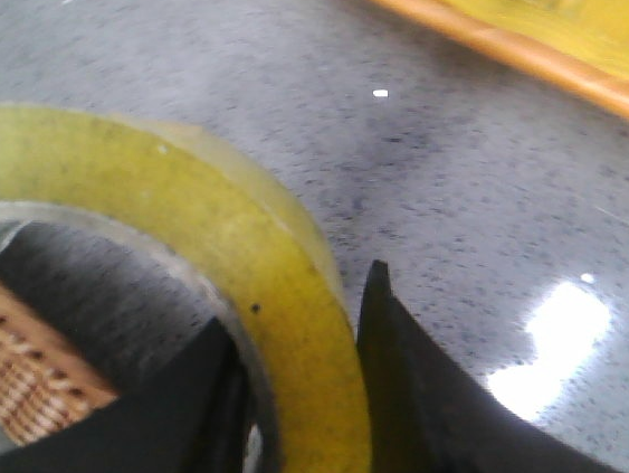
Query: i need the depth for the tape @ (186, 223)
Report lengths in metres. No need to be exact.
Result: 0.09m.
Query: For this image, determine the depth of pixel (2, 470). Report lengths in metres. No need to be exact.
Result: 0.06m.
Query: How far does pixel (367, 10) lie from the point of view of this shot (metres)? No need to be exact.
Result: 0.25m.
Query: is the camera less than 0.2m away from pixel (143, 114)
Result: No.
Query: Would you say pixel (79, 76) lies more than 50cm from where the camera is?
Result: No.
